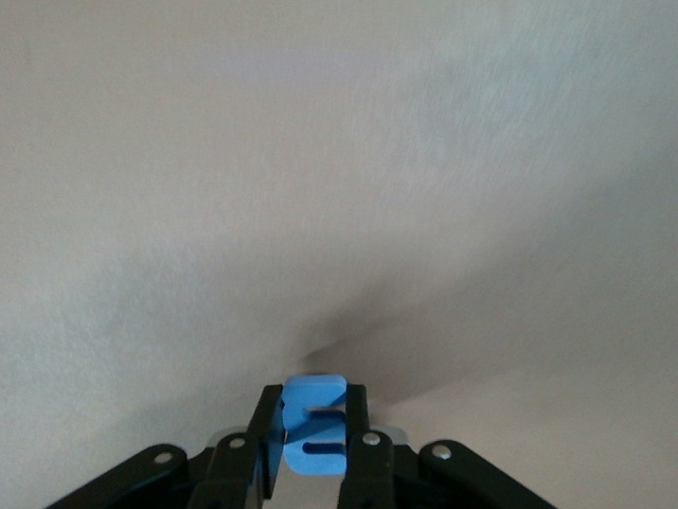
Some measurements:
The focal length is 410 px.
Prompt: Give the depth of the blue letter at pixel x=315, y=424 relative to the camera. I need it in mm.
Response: 149 mm

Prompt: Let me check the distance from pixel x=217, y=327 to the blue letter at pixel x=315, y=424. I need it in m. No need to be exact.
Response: 0.06 m

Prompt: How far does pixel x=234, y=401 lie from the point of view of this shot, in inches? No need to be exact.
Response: 7 in

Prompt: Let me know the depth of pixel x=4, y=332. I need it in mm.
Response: 178 mm

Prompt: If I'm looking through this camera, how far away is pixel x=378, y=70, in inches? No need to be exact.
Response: 6 in

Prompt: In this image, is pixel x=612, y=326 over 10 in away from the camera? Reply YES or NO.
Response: NO

